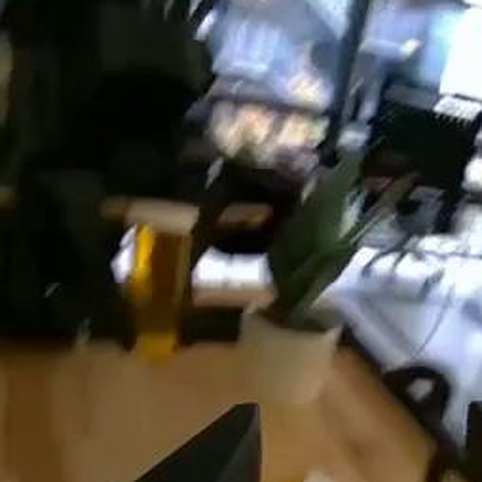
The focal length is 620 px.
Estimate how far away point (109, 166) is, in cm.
28.8
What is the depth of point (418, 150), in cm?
243.5
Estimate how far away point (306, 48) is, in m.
3.48
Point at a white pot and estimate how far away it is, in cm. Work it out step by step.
Pixel: (285, 355)
Endpoints: (237, 350), (328, 369)
Size in pixels = √((328 - 237)² + (369 - 350)²) = 93 px
Real size ≈ 9.3 cm
Distance = focal length × real size / size in pixels = 620 × 9.3 / 93 = 62.0 cm
